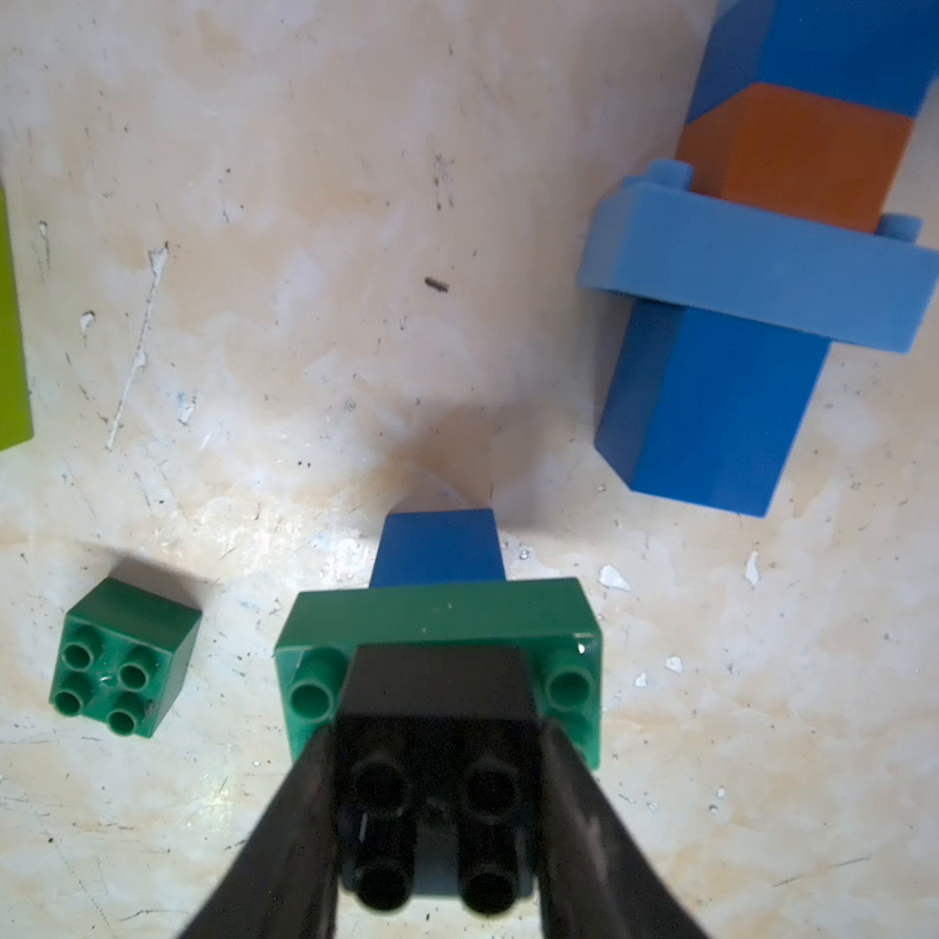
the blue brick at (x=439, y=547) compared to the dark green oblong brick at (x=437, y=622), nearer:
dark green oblong brick
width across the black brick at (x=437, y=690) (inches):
1.2
